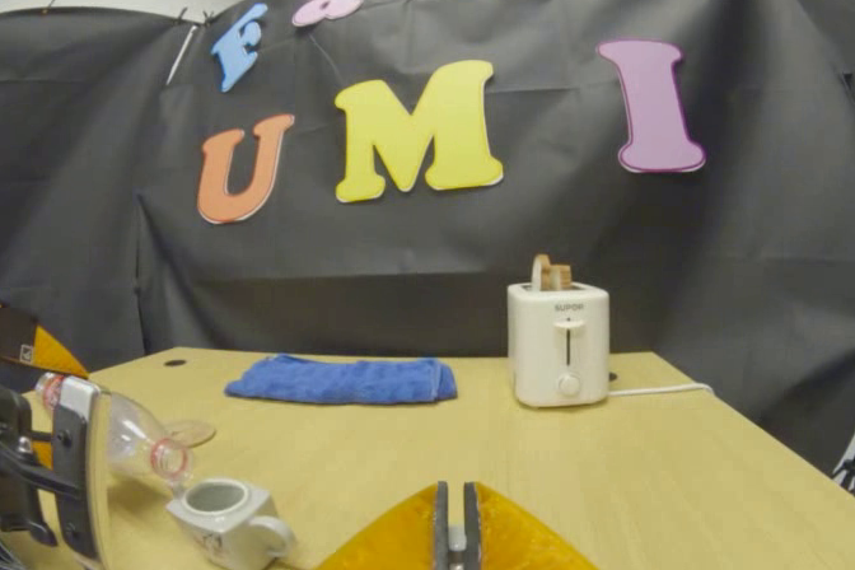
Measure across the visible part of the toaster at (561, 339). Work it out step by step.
Real span: about 12.4 cm
Opposite edges: (508, 339), (608, 339)
Span in the image = 608 - 508 = 100 px
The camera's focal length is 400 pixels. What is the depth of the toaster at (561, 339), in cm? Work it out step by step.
Distance = focal length * real span / span in the image = 400 * 12.4 / 100 = 49.6 cm
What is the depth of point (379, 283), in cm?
75.3
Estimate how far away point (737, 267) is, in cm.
55.9
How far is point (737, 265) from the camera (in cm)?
55.8
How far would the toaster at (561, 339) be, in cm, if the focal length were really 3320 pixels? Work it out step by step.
Distance = focal length * real span / span in the image = 3320 * 12.4 / 100 = 411.7 cm
